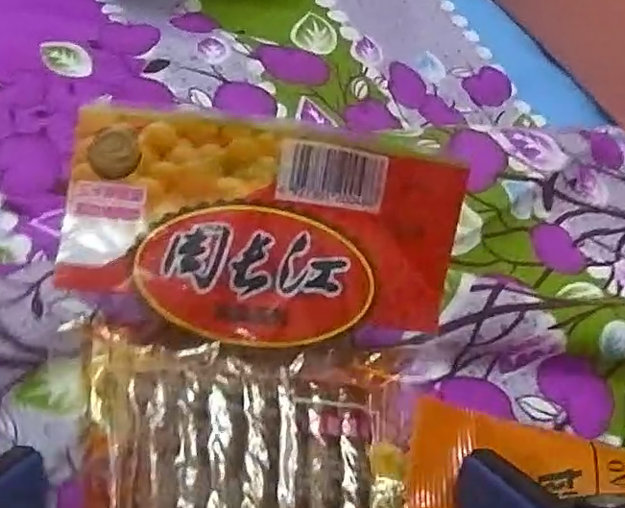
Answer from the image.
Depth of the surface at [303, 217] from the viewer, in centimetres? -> Approximately 17.2 centimetres
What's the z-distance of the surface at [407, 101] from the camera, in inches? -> Approximately 10.2 inches
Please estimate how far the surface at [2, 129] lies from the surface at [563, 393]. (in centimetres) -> Approximately 18.0 centimetres
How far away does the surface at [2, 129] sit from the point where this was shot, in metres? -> Approximately 0.203 metres
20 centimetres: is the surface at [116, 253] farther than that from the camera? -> No
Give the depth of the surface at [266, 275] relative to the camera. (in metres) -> Approximately 0.170 metres
